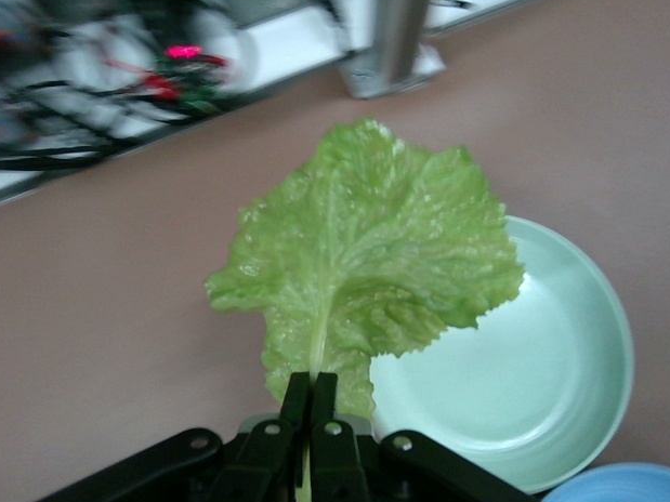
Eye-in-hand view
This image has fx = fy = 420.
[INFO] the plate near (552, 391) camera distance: 30.7 cm
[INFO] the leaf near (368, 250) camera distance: 18.6 cm
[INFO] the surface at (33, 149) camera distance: 36.0 cm
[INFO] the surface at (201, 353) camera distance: 33.0 cm
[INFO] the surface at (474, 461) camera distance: 29.1 cm
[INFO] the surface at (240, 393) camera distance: 32.3 cm
